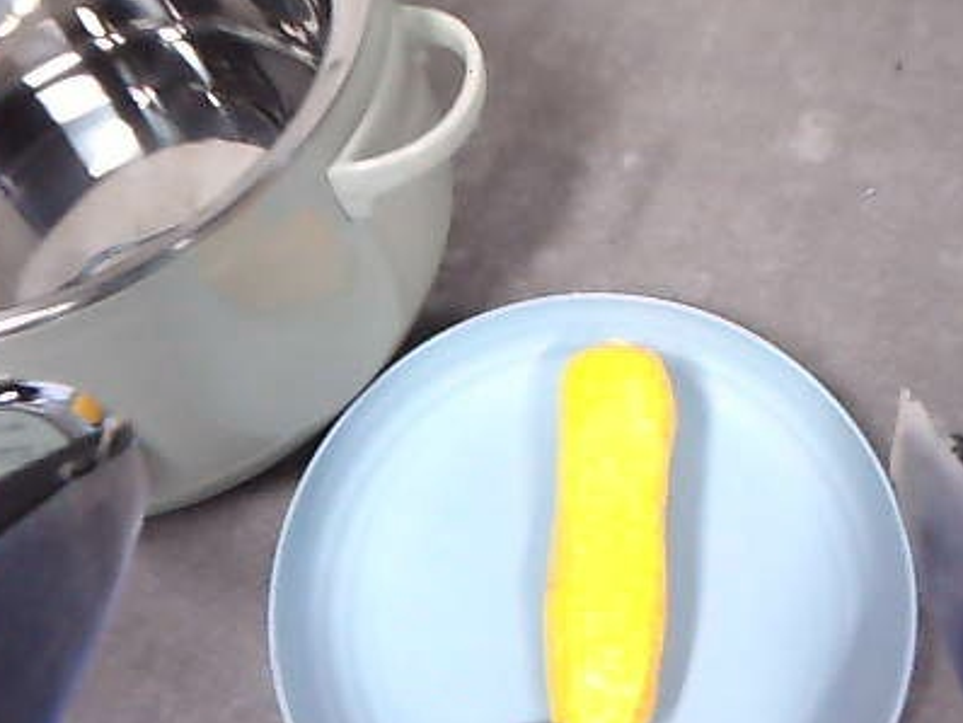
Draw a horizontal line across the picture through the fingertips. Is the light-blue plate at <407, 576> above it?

No.

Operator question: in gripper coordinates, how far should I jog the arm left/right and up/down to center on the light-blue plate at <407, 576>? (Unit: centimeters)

You'd move 3.9 cm left and 16.4 cm down.

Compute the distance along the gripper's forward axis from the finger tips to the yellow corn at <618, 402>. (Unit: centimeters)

Looks like 19.4 cm.

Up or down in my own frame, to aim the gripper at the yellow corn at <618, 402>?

Move the gripper down.

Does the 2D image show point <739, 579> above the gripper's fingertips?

No.

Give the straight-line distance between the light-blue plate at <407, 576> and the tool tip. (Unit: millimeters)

That's about 250 mm.

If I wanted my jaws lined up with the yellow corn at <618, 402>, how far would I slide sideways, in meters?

About 0.030 m right, I think.

